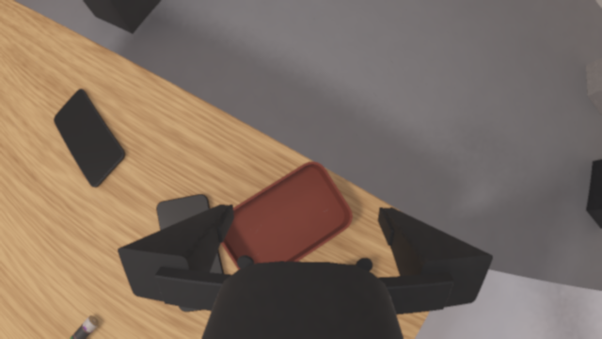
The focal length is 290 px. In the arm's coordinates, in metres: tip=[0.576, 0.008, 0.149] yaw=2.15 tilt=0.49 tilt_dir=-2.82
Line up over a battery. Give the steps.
Battery: at (86, 328)
Spot straight below the gripper: (282, 210)
Error right in the picture ≈ -0.275 m
Error up in the picture ≈ -0.181 m
Picture right, in the arm's axes = (cos(yaw), sin(yaw)) = (cos(2.15), sin(2.15)) = (-0.547, 0.837)
Picture up, in the arm's axes = (-sin(yaw), cos(yaw)) = (-0.837, -0.547)
Move = error right × picture right + error up × picture up = -0.275 × (-0.547, 0.837) + (-0.181) × (-0.837, -0.547) = (0.302, -0.131) m
New position = tip + move = (0.576, 0.008) + (0.302, -0.131) = (0.878, -0.123) m
Distance to move = √(0.302² + (-0.131)²) = 0.329 m
Lined up before moving (within 0.02 m)? 0.329 ≥ 0.02, so no
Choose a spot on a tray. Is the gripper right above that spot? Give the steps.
Tray: at (289, 217)
Spot straight below the gripper: (282, 210)
Error right in the picture ≈ 0.008 m
Error up in the picture ≈ -0.009 m
Picture right, in the arm's axes = (cos(yaw), sin(yaw)) = (cos(2.15), sin(2.15)) = (-0.547, 0.837)
Picture up, in the arm's axes = (-sin(yaw), cos(yaw)) = (-0.837, -0.547)
Move = error right × picture right + error up × picture up = 0.008 × (-0.547, 0.837) + (-0.009) × (-0.837, -0.547) = (0.003, 0.012) m
New position = tip + move = (0.576, 0.008) + (0.003, 0.012) = (0.579, 0.020) m
Distance to move = √(0.003² + 0.012²) = 0.012 m
Lined up (within 0.02 m)? 0.012 < 0.02, so yes
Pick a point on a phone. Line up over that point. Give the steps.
Phone: at (88, 138)
Spot straight below the gripper: (282, 210)
Error right in the picture ≈ -0.276 m
Error up in the picture ≈ 0.084 m
Picture right, in the arm's axes = (cos(yaw), sin(yaw)) = (cos(2.15), sin(2.15)) = (-0.547, 0.837)
Picture up, in the arm's axes = (-sin(yaw), cos(yaw)) = (-0.837, -0.547)
Move = error right × picture right + error up × picture up = -0.276 × (-0.547, 0.837) + 0.084 × (-0.837, -0.547) = (0.081, -0.277) m
New position = tip + move = (0.576, 0.008) + (0.081, -0.277) = (0.657, -0.269) m
Distance to move = √(0.081² + (-0.277)²) = 0.289 m
Lined up before moving (within 0.02 m)? 0.289 ≥ 0.02, so no
